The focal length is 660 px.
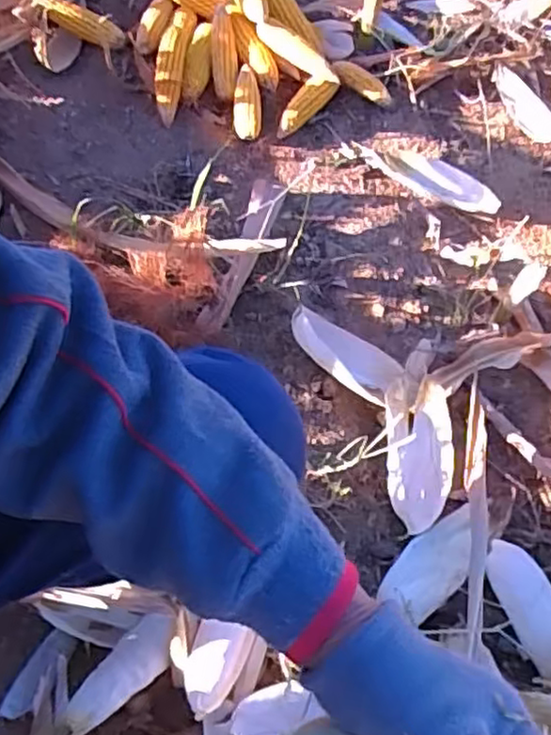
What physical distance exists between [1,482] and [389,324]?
2.357 feet

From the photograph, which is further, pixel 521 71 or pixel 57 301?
pixel 521 71

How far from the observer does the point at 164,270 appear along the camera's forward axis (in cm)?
81.3

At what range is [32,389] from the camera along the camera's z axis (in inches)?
11.77

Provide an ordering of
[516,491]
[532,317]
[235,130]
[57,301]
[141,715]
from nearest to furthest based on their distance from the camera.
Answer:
[57,301] → [141,715] → [516,491] → [532,317] → [235,130]

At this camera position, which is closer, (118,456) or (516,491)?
(118,456)

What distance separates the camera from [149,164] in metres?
1.07

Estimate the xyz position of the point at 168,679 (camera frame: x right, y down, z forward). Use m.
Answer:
(-0.112, 0.325, 0.710)

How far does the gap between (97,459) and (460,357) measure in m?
0.67

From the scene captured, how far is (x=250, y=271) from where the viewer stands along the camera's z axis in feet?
3.25

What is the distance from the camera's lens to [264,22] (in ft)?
3.74

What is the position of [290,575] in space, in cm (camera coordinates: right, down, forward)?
(0.6, 9.5, 31.0)

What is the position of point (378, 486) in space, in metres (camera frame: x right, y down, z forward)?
(0.128, 0.147, 0.848)

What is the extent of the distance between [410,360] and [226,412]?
0.59 metres

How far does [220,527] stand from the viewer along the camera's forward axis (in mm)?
306

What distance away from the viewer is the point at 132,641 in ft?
2.27

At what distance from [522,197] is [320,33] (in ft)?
1.60

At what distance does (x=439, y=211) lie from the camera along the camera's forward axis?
3.534ft

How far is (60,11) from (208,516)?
1.13 m

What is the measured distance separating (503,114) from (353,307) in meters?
0.51

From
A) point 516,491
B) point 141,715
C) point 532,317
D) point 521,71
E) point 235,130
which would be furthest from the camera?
point 521,71

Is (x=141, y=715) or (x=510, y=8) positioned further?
(x=510, y=8)

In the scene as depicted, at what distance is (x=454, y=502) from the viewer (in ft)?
2.74
